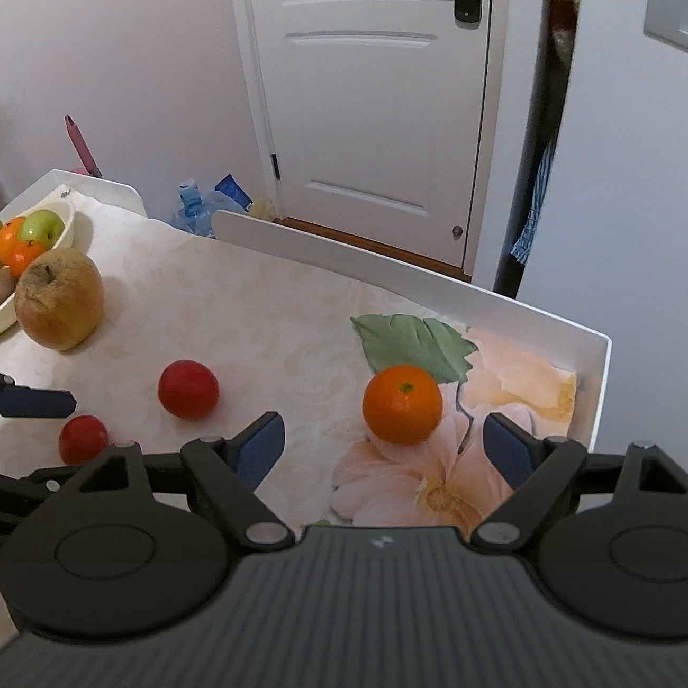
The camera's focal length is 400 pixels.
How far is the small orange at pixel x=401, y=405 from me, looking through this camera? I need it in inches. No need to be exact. 7 in
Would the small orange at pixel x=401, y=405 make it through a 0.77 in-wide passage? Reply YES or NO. NO
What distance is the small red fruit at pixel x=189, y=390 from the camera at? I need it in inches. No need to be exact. 7 in
